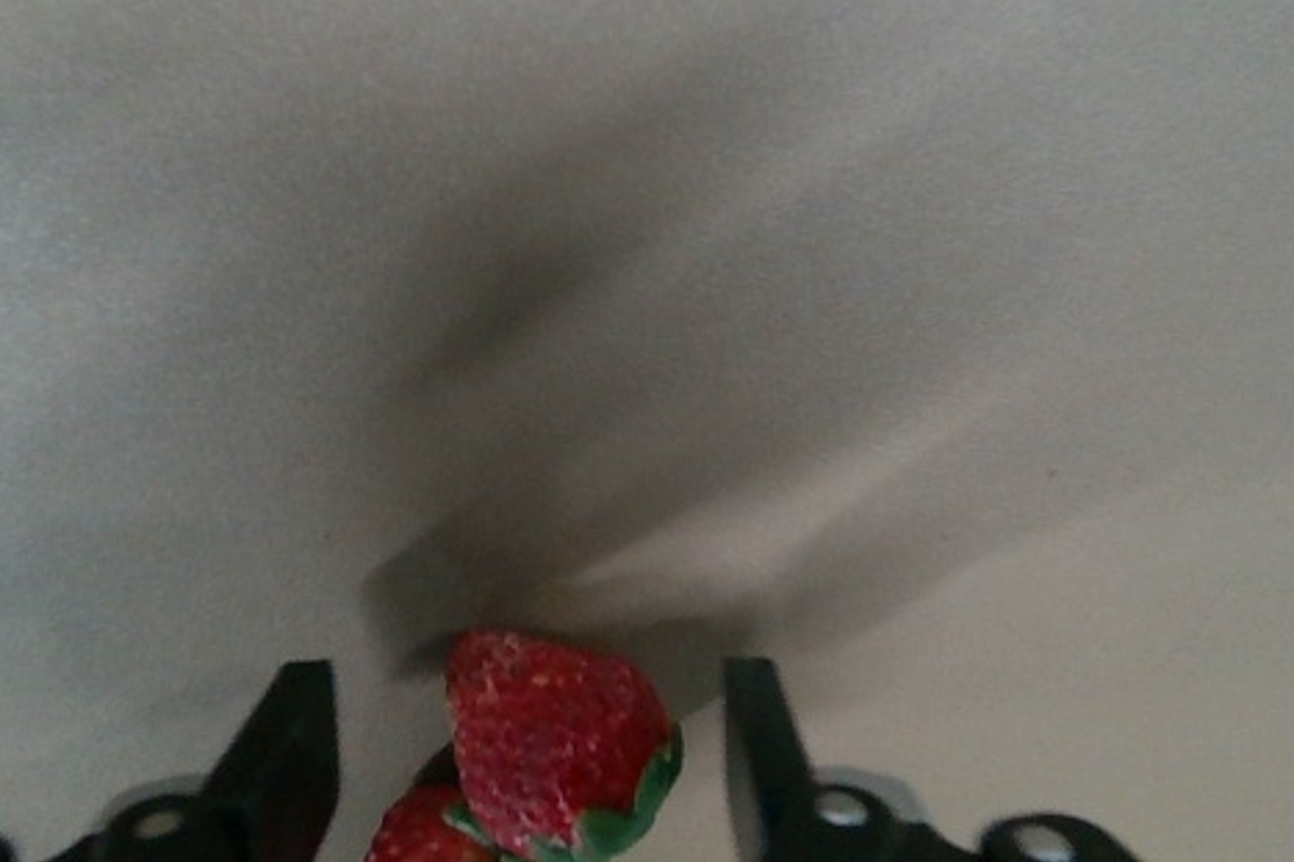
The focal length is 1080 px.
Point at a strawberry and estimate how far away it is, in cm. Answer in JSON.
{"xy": [566, 738], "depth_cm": 14.8}
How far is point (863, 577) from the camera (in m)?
0.167
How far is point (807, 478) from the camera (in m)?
0.160
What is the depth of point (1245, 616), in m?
0.175
